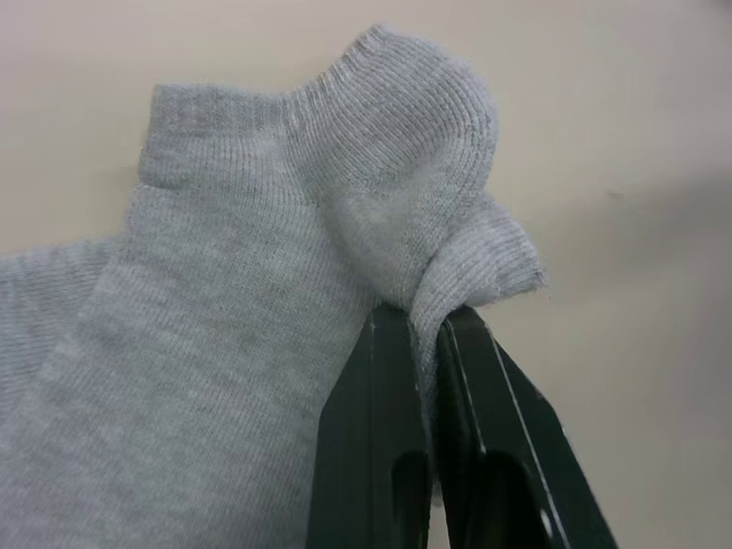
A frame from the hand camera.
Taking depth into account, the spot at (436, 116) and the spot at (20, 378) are 9.5 cm apart.
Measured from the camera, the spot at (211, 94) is 9.9 cm away.
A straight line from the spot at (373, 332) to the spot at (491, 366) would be 1.9 cm long.
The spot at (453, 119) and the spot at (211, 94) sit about 5.3 cm from each other.
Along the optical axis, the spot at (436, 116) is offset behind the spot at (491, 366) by 2.1 cm.
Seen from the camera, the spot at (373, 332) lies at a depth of 7.4 cm.
